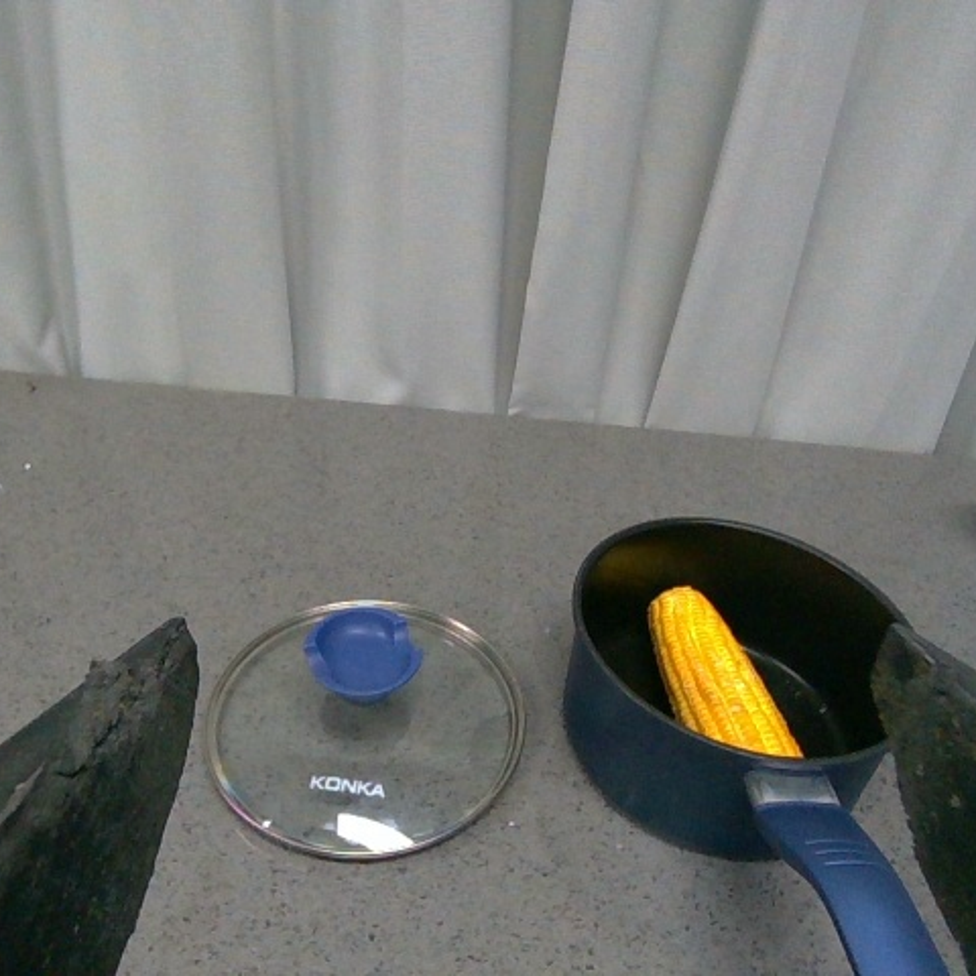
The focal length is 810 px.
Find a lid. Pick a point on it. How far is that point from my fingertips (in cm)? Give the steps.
Where the fingertips would meet: pixel (536, 649), depth ≈ 10.2 cm
Lid: pixel (354, 761), depth ≈ 41.4 cm
Ahead = object depth − fingertip depth = 41.4 − 10.2 = 31.2 cm
Right of the fingertips ≈ -6.1 cm
Down from the fingertips ≈ 11.4 cm
Straight-line distance = √(ahead² + right² + down²) = √(31.2² + (-6.1)² + 11.4²) = 33.8 cm
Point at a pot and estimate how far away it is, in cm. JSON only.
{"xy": [810, 621], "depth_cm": 45.6}
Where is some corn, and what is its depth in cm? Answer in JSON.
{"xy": [720, 696], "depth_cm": 38.9}
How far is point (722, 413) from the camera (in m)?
0.727
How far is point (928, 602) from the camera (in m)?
0.560
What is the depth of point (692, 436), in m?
0.738
